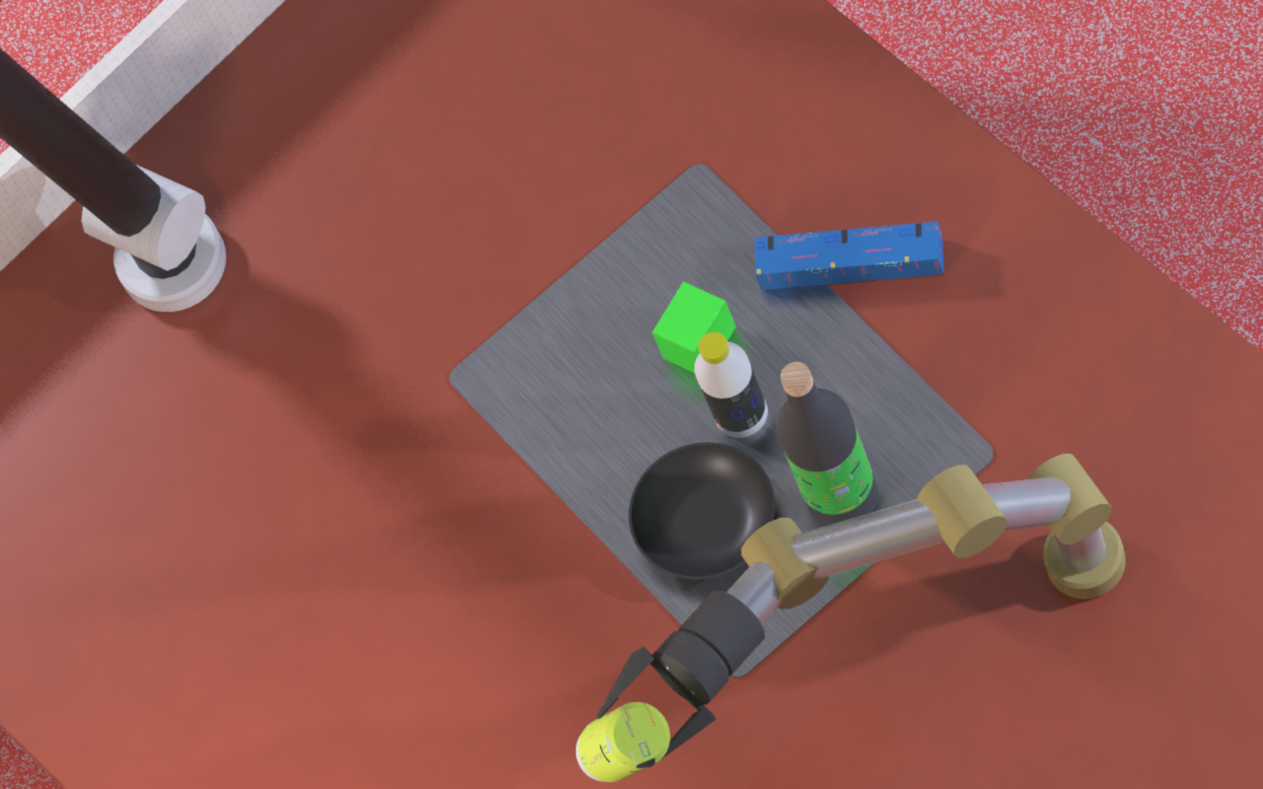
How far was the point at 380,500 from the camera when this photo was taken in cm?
571.5

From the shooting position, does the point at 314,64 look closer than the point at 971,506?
No

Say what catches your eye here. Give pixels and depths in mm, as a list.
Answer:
- block (691,324): 5653 mm
- bowl (700,509): 5635 mm

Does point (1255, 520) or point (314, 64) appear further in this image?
point (314, 64)

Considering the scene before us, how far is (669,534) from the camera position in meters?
5.630

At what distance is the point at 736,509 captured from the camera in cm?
562.7

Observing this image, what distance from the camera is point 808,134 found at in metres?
5.798

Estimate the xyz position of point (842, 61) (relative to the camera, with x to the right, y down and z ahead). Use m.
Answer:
(0.225, -0.356, 5.826)

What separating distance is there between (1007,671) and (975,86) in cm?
133.5

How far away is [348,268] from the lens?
583.5 centimetres

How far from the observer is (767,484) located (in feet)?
18.389

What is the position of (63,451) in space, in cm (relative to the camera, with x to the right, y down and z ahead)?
(-60.6, 6.1, 580.9)

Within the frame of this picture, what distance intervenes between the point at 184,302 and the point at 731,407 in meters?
0.640

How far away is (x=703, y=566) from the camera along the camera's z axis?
18.375 ft

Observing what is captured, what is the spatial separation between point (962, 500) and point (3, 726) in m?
1.099

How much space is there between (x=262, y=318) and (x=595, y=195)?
1.245 ft

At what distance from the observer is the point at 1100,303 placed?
5.653 metres
